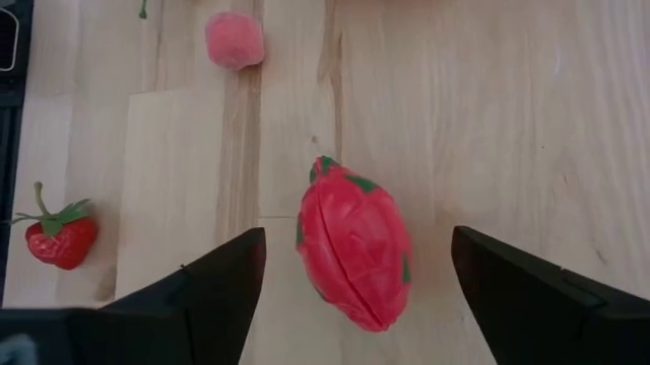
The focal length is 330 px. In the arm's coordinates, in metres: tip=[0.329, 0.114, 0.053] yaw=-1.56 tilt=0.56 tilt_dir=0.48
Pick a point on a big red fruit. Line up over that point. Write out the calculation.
Big red fruit: pixel (355, 249)
Going straight down, the gripper lands at: (365, 238)
Gap right in the picture ~ -0.004 m
Gap up in the picture ~ -0.005 m
Picture right, in the arm's axes = (cos(yaw), sin(yaw)) = (cos(-1.56), sin(-1.56)) = (0.011, -1.000)
Picture up, in the arm's axes = (-sin(yaw), cos(yaw)) = (1.000, 0.011)
Move = gap right * picture right + gap up * picture up = -0.004 * (0.011, -1.000) + (-0.005) * (1.000, 0.011) = (-0.005, 0.004) m
New position = tip + move = (0.329, 0.114) + (-0.005, 0.004) = (0.324, 0.118) m
Length of the move = sqrt((-0.005)**2 + 0.004**2) = 0.006 m
Already lined up (within 0.02 m)? 0.006 < 0.02, so yes
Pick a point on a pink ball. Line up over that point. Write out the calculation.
Pink ball: pixel (234, 29)
Going straight down, the gripper lands at: (365, 238)
Gap right in the picture ~ -0.072 m
Gap up in the picture ~ 0.108 m
Picture right, in the arm's axes = (cos(yaw), sin(yaw)) = (cos(-1.56), sin(-1.56)) = (0.011, -1.000)
Picture up, in the arm's axes = (-sin(yaw), cos(yaw)) = (1.000, 0.011)
Move = gap right * picture right + gap up * picture up = -0.072 * (0.011, -1.000) + 0.108 * (1.000, 0.011) = (0.107, 0.073) m
New position = tip + move = (0.329, 0.114) + (0.107, 0.073) = (0.436, 0.187) m
Length of the move = sqrt(0.107**2 + 0.073**2) = 0.130 m
Already lined up (within 0.02 m)? 0.130 >= 0.02, so no
